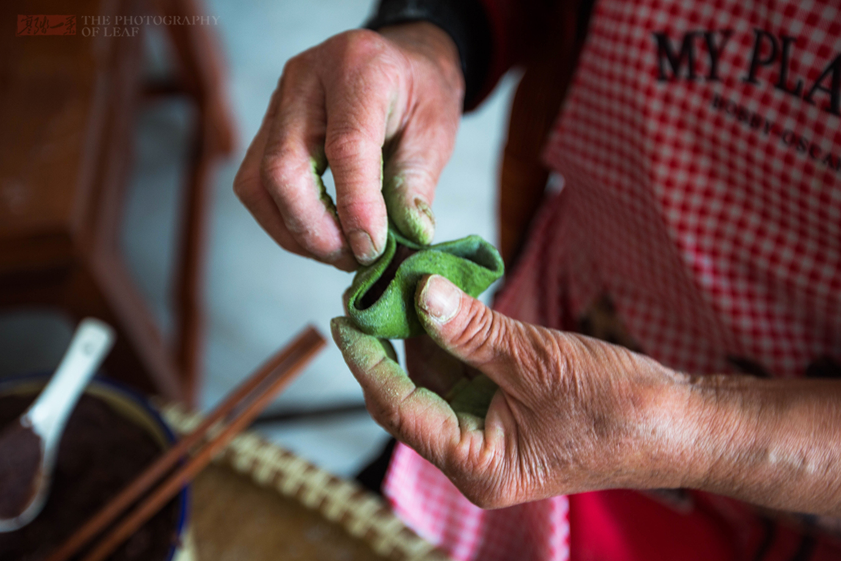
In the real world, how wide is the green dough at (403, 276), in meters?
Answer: 0.05 meters.
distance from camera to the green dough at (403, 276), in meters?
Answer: 0.32 meters.
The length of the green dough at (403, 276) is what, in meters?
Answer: 0.07 meters.
